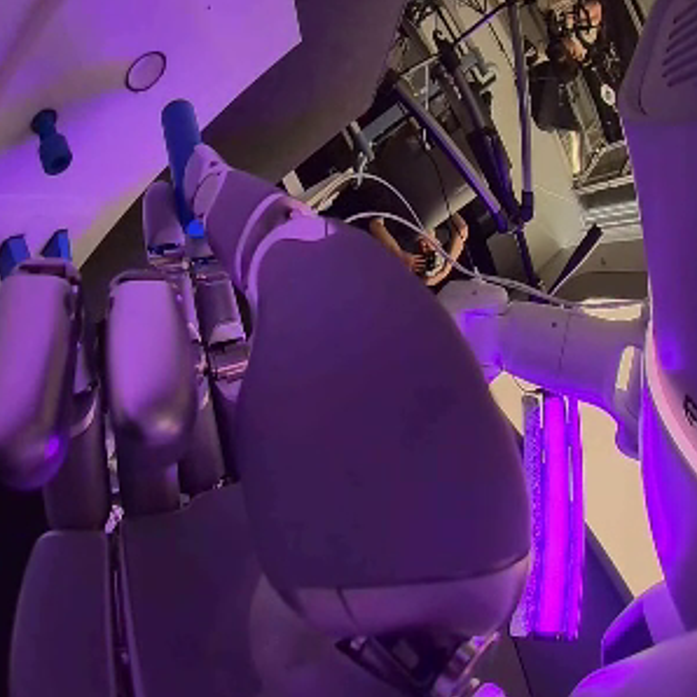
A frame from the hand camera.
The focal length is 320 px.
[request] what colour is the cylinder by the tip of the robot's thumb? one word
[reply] blue
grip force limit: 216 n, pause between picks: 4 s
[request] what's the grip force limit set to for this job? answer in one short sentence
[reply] the grip force limit is 216 n.
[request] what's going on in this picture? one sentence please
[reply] a robot hand with chunky jointed fingers is next to a pale surface with some small objects on it, with cables, black poles and people in the background under purple light.
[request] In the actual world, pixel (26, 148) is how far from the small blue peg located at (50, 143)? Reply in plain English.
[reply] I get 23 millimetres.
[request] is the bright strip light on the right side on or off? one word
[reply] on
